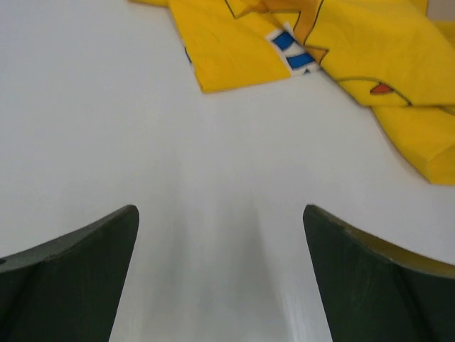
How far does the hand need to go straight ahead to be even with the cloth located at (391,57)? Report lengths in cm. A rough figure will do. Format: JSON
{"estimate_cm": 17}

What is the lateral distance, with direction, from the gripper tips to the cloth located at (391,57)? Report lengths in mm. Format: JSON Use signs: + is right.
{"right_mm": 160}

